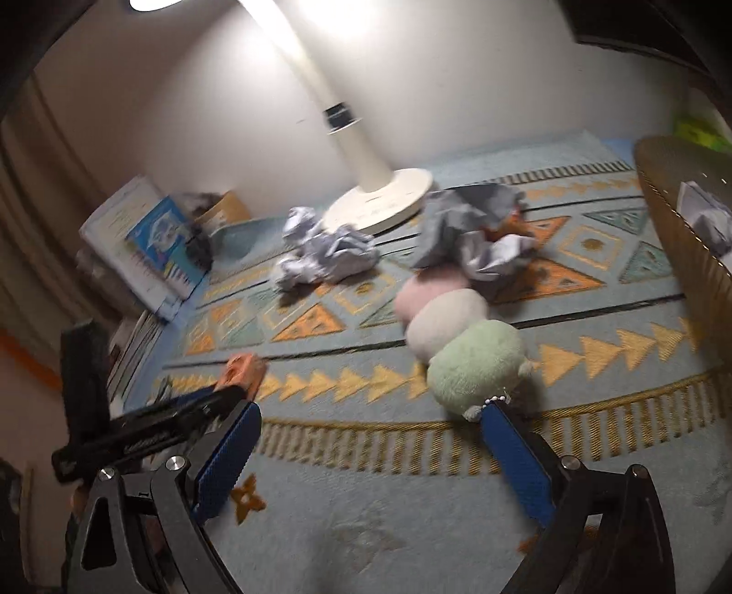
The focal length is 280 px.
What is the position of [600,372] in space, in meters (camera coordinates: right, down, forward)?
(0.123, 0.026, 0.111)

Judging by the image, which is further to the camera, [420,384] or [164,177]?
[164,177]

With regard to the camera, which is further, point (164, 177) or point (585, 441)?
point (164, 177)

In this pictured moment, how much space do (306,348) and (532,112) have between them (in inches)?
16.57

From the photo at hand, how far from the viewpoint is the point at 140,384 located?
395 mm

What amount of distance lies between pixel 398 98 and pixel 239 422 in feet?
1.357

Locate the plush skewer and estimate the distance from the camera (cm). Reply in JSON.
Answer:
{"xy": [462, 338], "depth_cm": 12.0}

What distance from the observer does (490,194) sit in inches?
6.53

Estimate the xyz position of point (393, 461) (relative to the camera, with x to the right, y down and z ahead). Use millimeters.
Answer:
(13, 75, 140)

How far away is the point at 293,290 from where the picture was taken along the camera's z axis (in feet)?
1.011

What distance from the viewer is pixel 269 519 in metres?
0.143

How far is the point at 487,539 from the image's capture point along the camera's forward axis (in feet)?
0.301

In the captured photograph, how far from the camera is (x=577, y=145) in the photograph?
0.797 ft

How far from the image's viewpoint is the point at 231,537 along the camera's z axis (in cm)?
14.2

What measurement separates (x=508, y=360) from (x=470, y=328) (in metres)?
0.024

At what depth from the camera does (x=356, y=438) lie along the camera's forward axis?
15.9 cm

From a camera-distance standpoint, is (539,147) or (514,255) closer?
(514,255)

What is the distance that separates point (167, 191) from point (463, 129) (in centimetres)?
61.8
